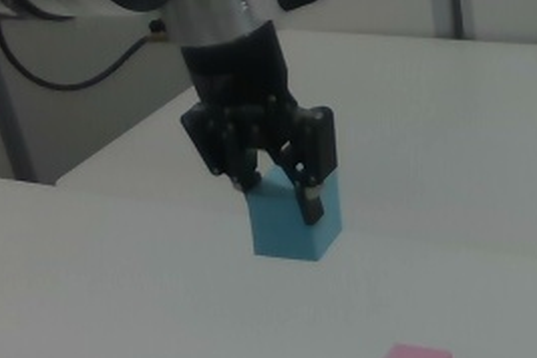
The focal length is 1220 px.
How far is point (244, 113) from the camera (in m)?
0.98
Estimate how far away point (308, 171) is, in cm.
98.4
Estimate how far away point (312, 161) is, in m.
0.97
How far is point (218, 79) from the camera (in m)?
0.93
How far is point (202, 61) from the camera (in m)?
0.93
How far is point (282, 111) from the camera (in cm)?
96.1
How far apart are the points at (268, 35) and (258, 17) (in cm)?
2.7
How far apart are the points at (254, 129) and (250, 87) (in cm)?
4.3
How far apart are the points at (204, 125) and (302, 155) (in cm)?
8.9
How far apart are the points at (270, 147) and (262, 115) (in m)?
0.03
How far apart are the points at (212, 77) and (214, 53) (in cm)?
1.9
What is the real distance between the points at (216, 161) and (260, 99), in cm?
9.4
